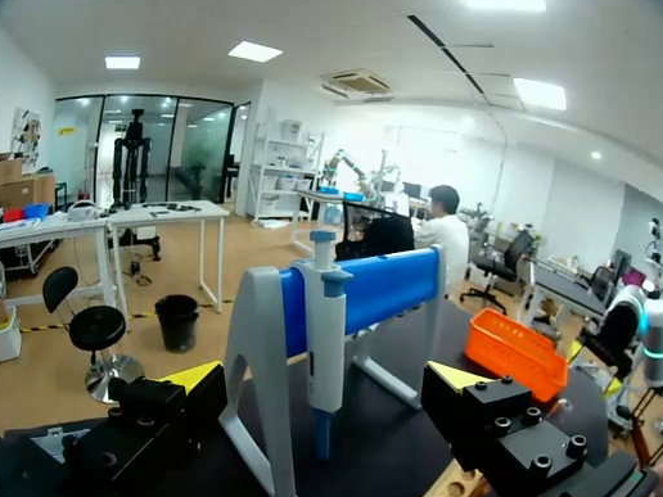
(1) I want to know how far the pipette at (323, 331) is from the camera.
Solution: 0.188 m
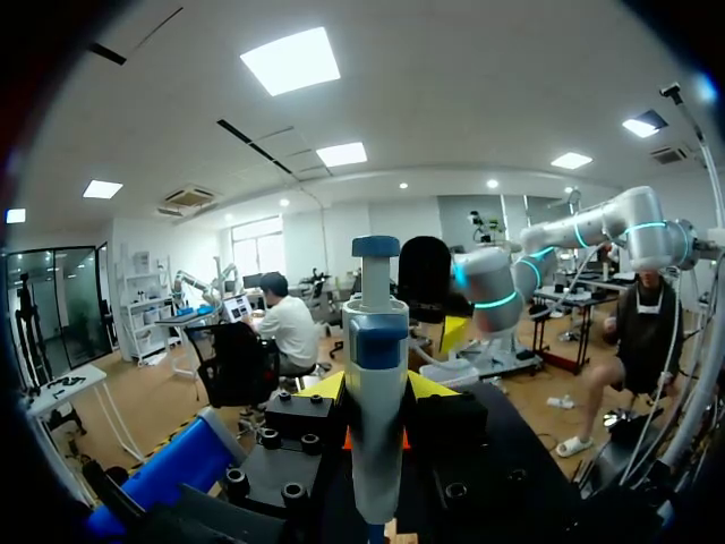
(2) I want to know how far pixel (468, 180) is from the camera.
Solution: 4.005 m
